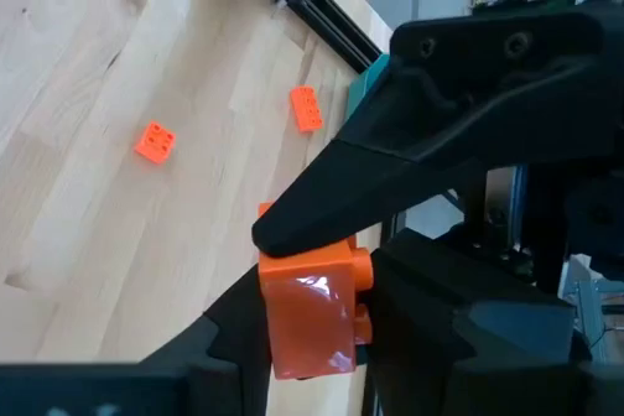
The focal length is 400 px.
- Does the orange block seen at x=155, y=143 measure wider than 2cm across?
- Yes
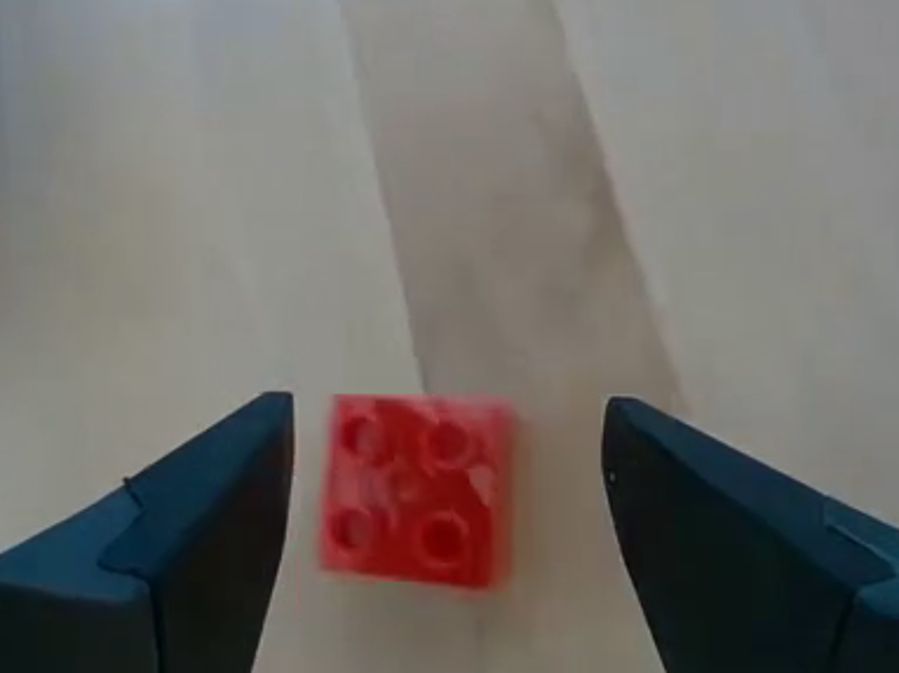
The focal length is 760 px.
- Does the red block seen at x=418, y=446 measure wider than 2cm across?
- Yes
